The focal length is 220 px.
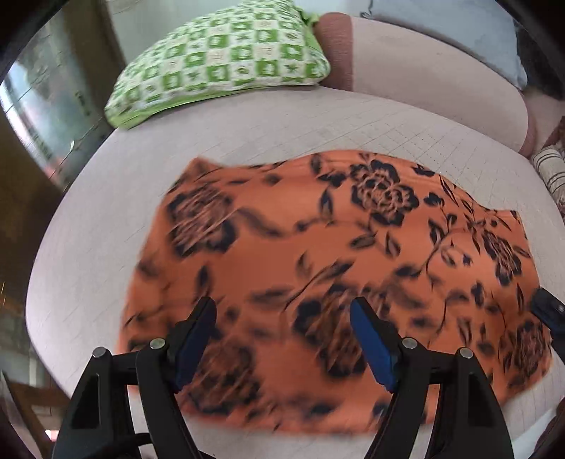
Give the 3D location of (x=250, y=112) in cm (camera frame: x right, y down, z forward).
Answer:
(-4.9, -20.4, 30.5)

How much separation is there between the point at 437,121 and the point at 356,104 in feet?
0.642

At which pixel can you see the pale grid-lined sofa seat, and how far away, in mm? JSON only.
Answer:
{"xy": [265, 124], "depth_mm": 287}

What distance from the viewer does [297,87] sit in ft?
1.148

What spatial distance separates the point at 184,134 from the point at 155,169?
8.2cm

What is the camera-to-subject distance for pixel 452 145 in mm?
277

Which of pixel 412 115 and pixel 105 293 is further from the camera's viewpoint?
pixel 412 115

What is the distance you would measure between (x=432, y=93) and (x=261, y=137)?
1.487 ft

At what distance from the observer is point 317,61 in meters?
0.290

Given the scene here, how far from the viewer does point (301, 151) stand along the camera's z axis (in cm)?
25.3

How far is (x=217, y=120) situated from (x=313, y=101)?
16.8cm

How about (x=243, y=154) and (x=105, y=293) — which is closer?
(x=105, y=293)

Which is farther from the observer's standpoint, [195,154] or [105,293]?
[195,154]

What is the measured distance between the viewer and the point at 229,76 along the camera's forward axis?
11.76 inches

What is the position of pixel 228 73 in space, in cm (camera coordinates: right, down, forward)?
(-9.4, -29.6, 29.3)

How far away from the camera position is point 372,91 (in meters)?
0.364

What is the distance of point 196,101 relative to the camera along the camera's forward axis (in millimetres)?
352

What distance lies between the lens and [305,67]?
0.295 metres
